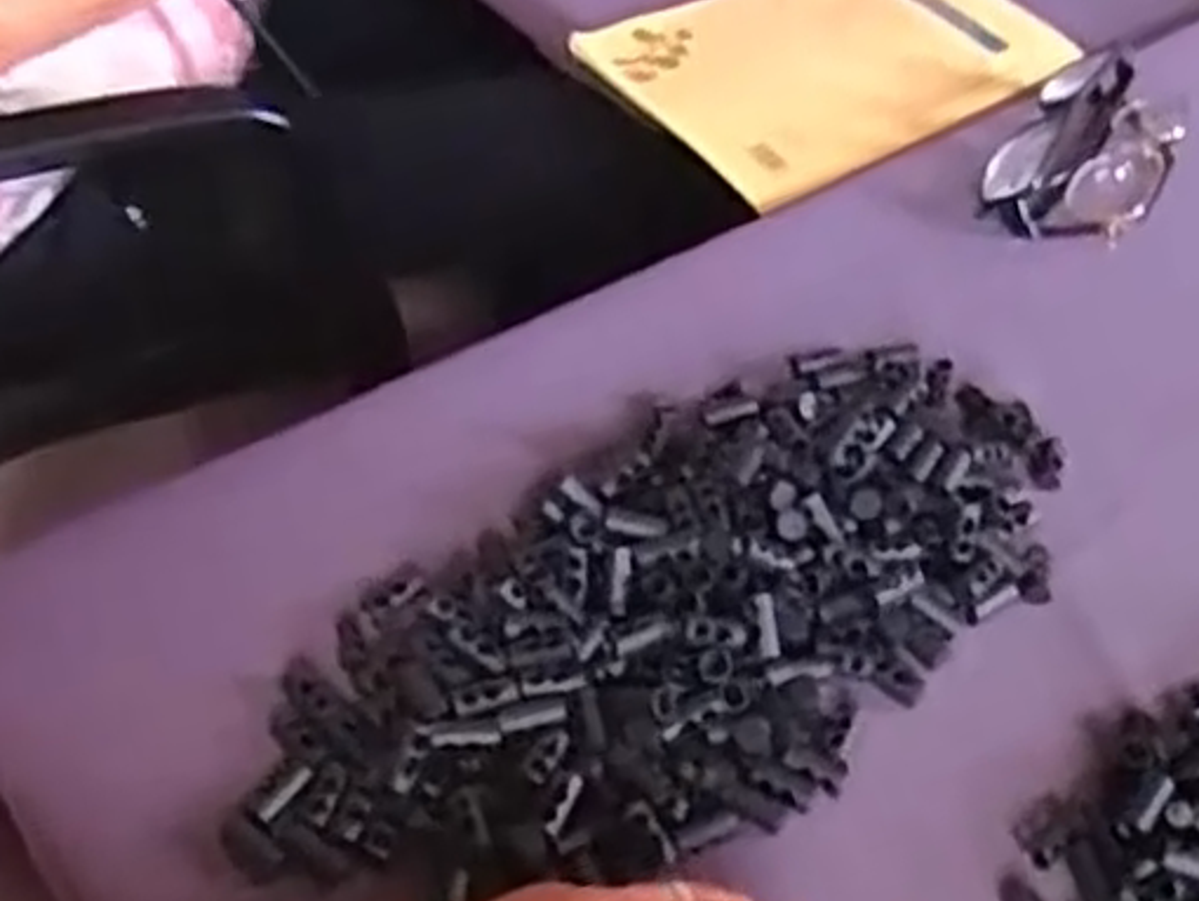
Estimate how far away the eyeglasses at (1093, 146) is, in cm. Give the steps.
Endpoints: (1133, 63), (1005, 228)
Real span: about 8.8 cm
Span in pixels = sqrt((1133 - 1005)^2 + (228 - 63)^2) = 209 px
Focal length: about 1450 px
Distance from the camera = focal length * real span / span in pixels = 1450 * 8.8 / 209 = 61.1 cm
